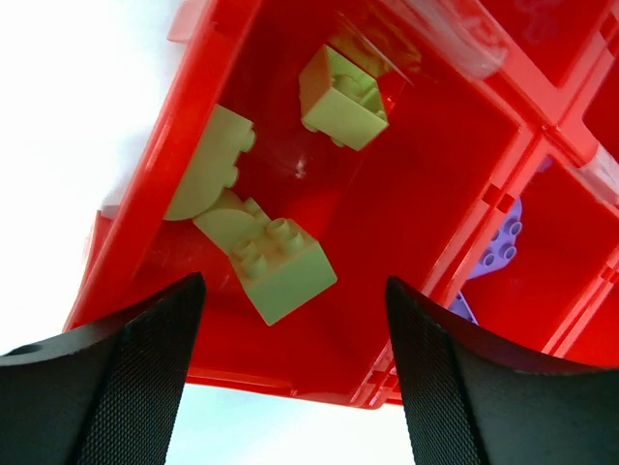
What does the yellow-green lego at (x=342, y=107) measure across? Roughly is fine. Reply in plain English. Best guess: 4 cm.
For this image, determine the depth of the yellow-green lego at (x=342, y=107). Roughly is fine. Reply in plain English. Estimated at 15 cm.
